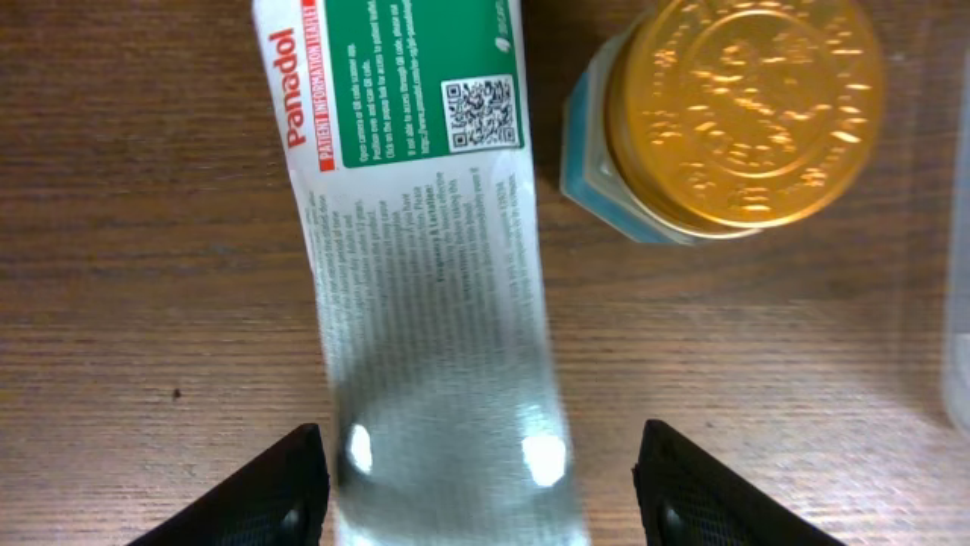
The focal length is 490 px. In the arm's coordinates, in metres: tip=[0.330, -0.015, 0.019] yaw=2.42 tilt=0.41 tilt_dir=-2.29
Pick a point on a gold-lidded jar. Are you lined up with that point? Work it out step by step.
Gold-lidded jar: pixel (734, 112)
Where the gripper would land: (481, 448)
Offset right in the image ≈ 0.037 m
Offset up in the image ≈ 0.058 m
Image right, in the arm's axes = (cos(yaw), sin(yaw)) = (cos(2.42), sin(2.42)) = (-0.751, 0.661)
Image up, in the arm's axes = (-sin(yaw), cos(yaw)) = (-0.661, -0.751)
Move = offset right * image right + offset up * image up = 0.037 * (-0.751, 0.661) + 0.058 * (-0.661, -0.751) = (-0.066, -0.019) m
Target = tip + move = (0.330, -0.015) + (-0.066, -0.019) = (0.264, -0.034) m
Length of the move = sqrt((-0.066)^2 + (-0.019)^2) = 0.069 m
Lined up (within 0.02 m)? 0.069 >= 0.02, so no
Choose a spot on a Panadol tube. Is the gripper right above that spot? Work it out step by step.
Panadol tube: pixel (425, 273)
Where the gripper would land: (481, 448)
Offset right in the image ≈ -0.010 m
Offset up in the image ≈ 0.034 m
Image right, in the arm's axes = (cos(yaw), sin(yaw)) = (cos(2.42), sin(2.42)) = (-0.751, 0.661)
Image up, in the arm's axes = (-sin(yaw), cos(yaw)) = (-0.661, -0.751)
Move = offset right * image right + offset up * image up = -0.010 * (-0.751, 0.661) + 0.034 * (-0.661, -0.751) = (-0.015, -0.032) m
Target = tip + move = (0.330, -0.015) + (-0.015, -0.032) = (0.315, -0.047) m
Length of the move = sqrt((-0.015)^2 + (-0.032)^2) = 0.035 m
Lined up (within 0.02 m)? 0.035 >= 0.02, so no
